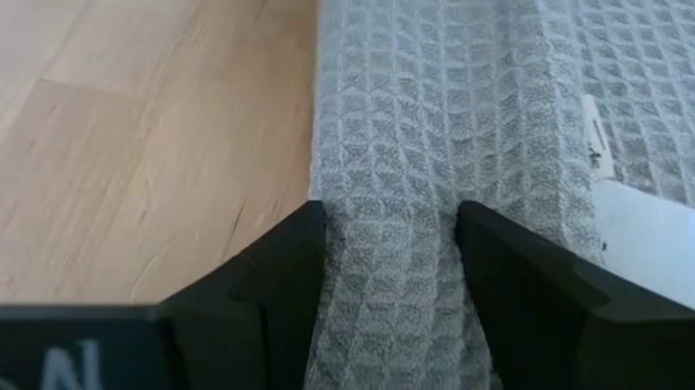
Query: Quick one: fingertip distance to the light grey towel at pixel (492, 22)? Round it. Reply in plain English.
Result: From the end effector fingertips to the light grey towel it is 8 cm.
Query: Quick one: fingertip distance to the small white tag? Round it. Reply in plain English.
Result: From the end effector fingertips to the small white tag it is 7 cm.
